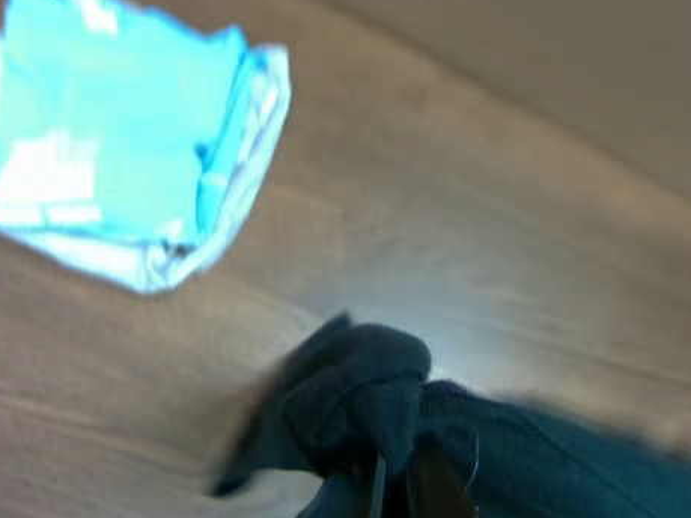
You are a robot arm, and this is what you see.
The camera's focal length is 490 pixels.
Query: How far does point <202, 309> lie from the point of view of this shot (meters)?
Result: Roughly 0.486m.
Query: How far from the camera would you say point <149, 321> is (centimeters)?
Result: I'd estimate 47.5cm.
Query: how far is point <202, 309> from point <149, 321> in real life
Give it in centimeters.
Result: Looks like 4.7cm.
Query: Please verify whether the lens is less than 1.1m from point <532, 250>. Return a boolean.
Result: true
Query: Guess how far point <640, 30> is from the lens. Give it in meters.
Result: Roughly 0.478m from the viewpoint.
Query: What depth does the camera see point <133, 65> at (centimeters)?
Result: 46.6cm or so.
